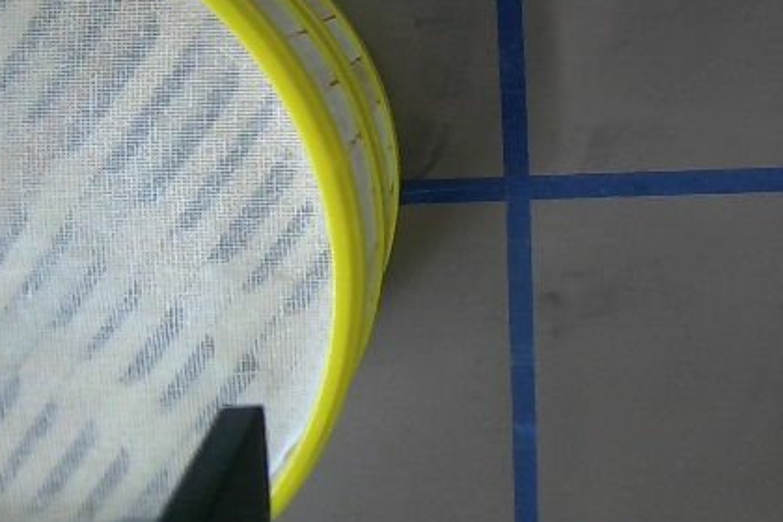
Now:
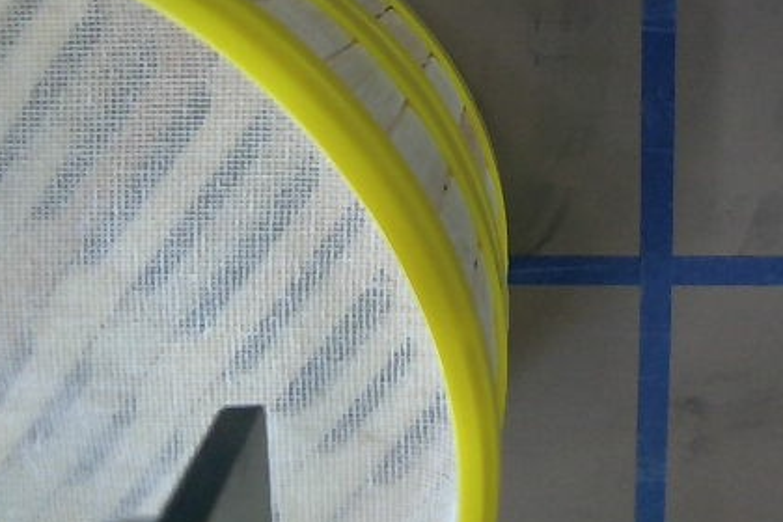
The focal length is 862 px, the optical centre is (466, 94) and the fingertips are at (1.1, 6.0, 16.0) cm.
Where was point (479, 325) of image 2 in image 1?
[355, 185]
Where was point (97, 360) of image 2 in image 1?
[76, 224]
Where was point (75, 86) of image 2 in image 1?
[61, 18]
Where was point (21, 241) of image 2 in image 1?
[20, 135]
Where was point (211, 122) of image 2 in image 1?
[161, 41]
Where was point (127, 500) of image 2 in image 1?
[98, 336]
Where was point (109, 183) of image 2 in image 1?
[85, 89]
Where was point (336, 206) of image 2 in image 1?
[252, 100]
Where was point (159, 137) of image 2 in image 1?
[123, 53]
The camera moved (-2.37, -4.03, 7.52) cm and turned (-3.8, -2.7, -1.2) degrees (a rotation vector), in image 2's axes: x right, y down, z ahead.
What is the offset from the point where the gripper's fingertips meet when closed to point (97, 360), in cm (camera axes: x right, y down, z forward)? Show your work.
In image 1: (76, 224)
Lens distortion: small
With the camera's turn undone = (76, 224) rotated by (3.8, 2.7, 1.2) degrees = (125, 157)
Disparity in y = 157 - 360 = -203 px
Pixels from centre = 157 - 94 = 63 px
Depth = (focal length * move down - pixels from centre * move ahead) / disparity = (862 * (-4.03) - 63 * 7.52) / (-203) = (-3473.86 - 473.76) / (-203) = -3947.62 / (-203) = 19.4 cm
Right of the camera = (x - centre x) * depth / focal length = (97 - 466) * 19.4 / 862 = -8.3 cm
Down from the camera = (y - centre y) * depth / focal length = (360 - 94) * 19.4 / 862 = 6.0 cm
Offset = (right, down, depth) - fingertips = (-8.3, 6.0, 19.4) - (1.1, 6.0, 16.0) = (-9.4, 0.0, 3.4) cm
Between the fingers? no
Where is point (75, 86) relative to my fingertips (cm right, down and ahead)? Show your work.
In image 1: (61, 18)
Lens distortion: small
With the camera's turn undone = (61, 18) rotated by (3.8, 2.7, 1.2) degrees = (109, -46)
Disparity in y = -46 - 86 = -132 px
Pixels from centre = -46 - 94 = -140 px
Depth = (focal length * move down - pixels from centre * move ahead) / disparity = (862 * (-4.03) - (-140) * 7.52) / (-132) = (-3473.86 - (-1052.8)) / (-132) = -2421.06 / (-132) = 18.3 cm
Right of the camera = (x - centre x) * depth / focal length = (75 - 466) * 18.3 / 862 = -8.3 cm
Down from the camera = (y - centre y) * depth / focal length = (86 - 94) * 18.3 / 862 = -0.2 cm
Offset = (right, down, depth) - fingertips = (-8.3, -0.2, 18.3) - (1.1, 6.0, 16.0) = (-9.4, -6.2, 2.3) cm
Between the fingers? no
